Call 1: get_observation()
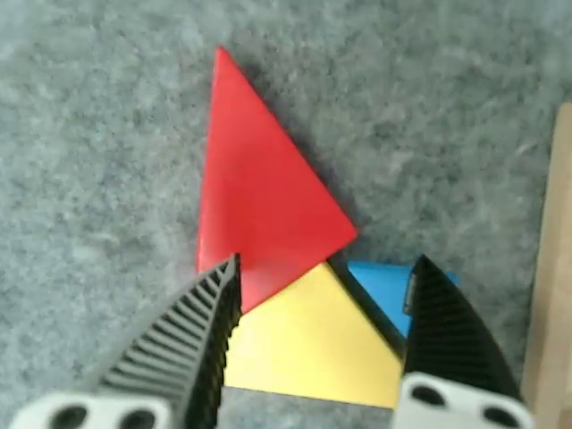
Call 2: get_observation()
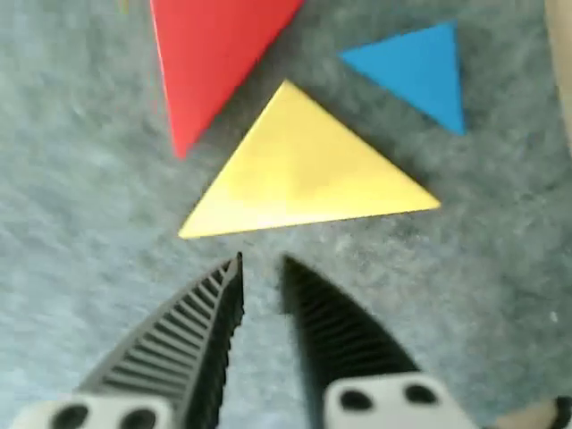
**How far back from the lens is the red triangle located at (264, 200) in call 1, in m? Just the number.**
0.111

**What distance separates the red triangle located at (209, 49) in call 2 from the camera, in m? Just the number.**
0.117

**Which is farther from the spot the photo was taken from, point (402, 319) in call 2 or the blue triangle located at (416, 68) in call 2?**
point (402, 319) in call 2

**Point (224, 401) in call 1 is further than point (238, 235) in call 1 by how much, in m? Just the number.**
0.028

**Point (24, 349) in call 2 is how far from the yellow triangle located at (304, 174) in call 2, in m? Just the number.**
0.145

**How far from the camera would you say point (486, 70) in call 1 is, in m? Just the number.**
0.108

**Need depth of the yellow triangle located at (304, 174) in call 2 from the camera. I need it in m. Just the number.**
0.137

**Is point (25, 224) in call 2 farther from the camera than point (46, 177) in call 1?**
yes

